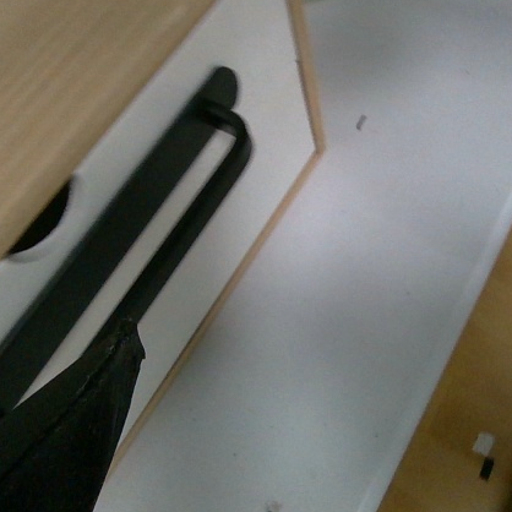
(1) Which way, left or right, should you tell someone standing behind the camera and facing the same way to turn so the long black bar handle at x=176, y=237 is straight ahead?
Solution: left
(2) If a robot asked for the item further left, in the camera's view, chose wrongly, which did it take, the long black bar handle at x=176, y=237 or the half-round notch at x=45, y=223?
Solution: the long black bar handle
